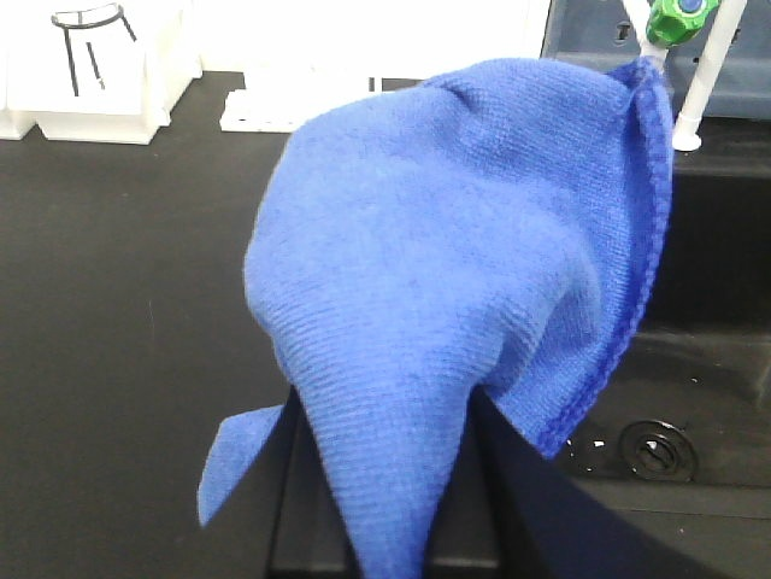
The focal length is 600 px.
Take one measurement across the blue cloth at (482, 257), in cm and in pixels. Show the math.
True size: about 8.7 cm
Edge pixels: (411, 89), (562, 443)
Apparent size = sqrt((562 - 411)^2 + (443 - 89)^2) = 385 px
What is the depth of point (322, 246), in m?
0.108
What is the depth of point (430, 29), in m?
0.808
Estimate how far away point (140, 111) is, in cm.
67.2
